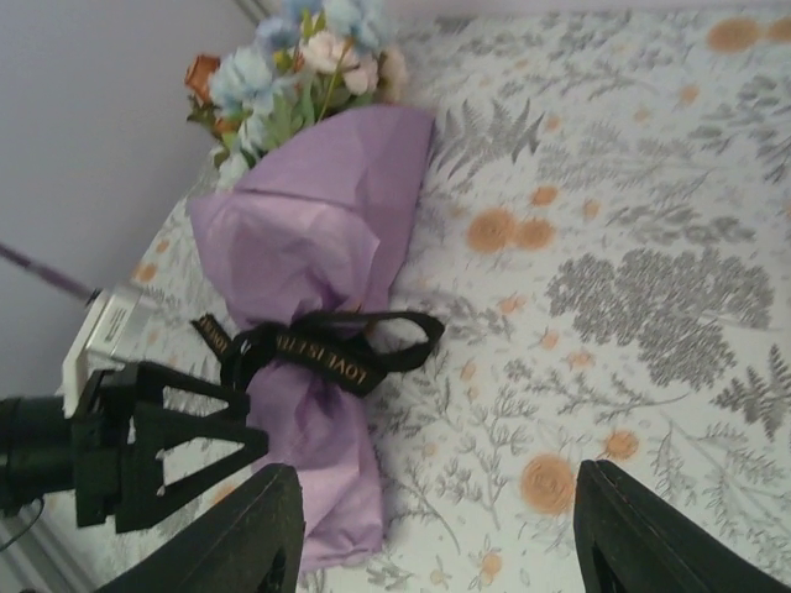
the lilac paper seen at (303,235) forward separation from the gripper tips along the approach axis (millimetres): 352
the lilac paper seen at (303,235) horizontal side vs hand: left
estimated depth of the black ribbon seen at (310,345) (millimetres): 417
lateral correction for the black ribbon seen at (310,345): left
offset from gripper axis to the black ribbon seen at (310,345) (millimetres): left by 107 / down by 138
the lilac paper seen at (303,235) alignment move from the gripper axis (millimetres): left by 122 / down by 70
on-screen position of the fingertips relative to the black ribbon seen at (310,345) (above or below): below
